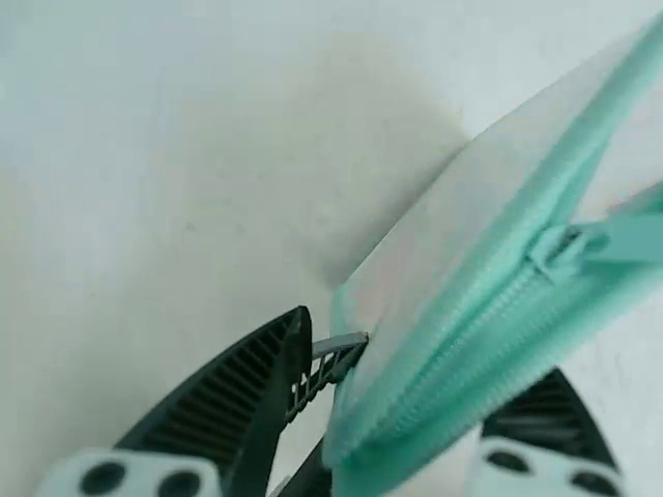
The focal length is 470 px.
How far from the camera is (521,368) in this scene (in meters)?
0.082

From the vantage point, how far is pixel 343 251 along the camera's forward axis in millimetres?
299

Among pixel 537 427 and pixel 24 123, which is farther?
pixel 24 123

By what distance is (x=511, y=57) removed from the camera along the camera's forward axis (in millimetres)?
277

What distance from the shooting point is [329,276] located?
0.986 feet

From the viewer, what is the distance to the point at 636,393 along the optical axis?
26.0 centimetres

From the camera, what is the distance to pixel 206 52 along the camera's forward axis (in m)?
0.324

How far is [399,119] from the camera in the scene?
0.293 metres

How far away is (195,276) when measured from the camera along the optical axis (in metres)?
0.330

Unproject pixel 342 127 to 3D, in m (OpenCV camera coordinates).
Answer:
(0.011, -0.073, 0.301)

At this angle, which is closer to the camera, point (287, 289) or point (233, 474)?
point (233, 474)

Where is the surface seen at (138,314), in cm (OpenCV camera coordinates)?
(-13.4, 5.2, 33.9)

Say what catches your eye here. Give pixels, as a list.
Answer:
- zipper slider (565, 250)

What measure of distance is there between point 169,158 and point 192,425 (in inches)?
10.97

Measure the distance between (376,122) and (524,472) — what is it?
249 millimetres

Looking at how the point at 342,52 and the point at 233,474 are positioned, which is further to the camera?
the point at 342,52

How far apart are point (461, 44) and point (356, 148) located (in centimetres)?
8.7

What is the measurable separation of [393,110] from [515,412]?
0.236m
